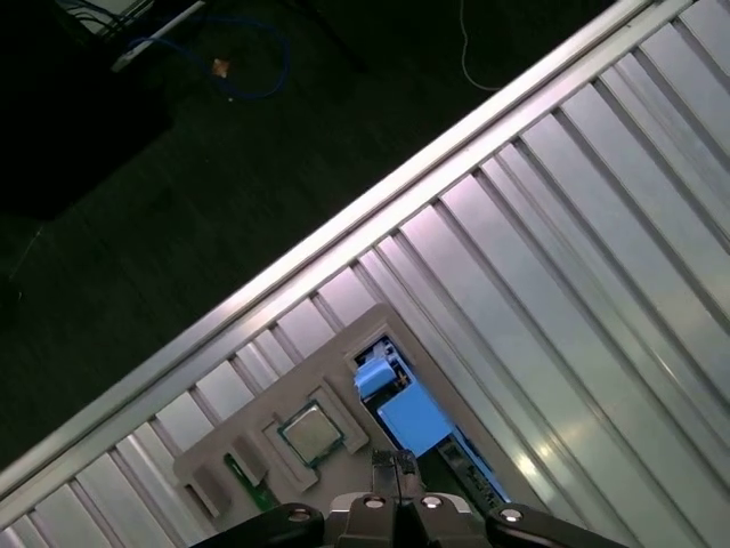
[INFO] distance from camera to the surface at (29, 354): 45.4 inches
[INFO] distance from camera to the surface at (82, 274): 45.7 inches
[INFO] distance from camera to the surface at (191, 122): 46.2 inches
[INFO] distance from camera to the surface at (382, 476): 5.6 inches
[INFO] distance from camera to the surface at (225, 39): 46.5 inches
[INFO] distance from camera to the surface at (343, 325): 13.8 inches
